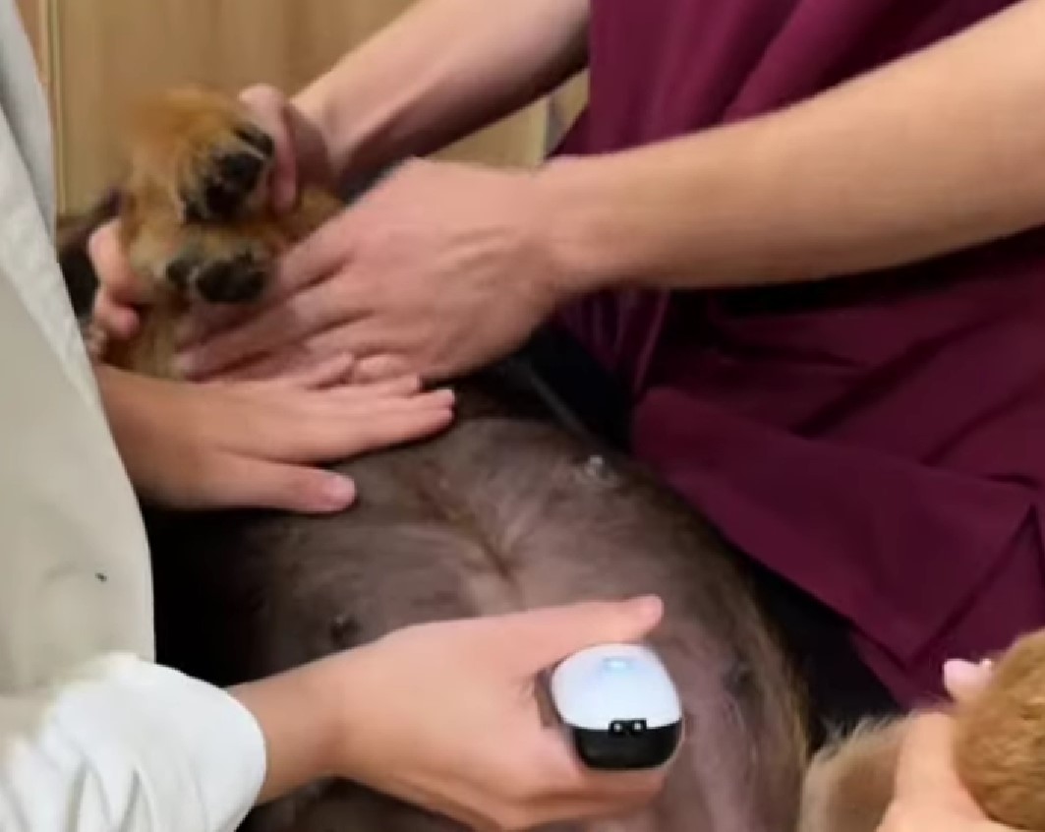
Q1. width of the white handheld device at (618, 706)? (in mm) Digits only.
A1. 60

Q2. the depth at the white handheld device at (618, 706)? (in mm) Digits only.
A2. 1294

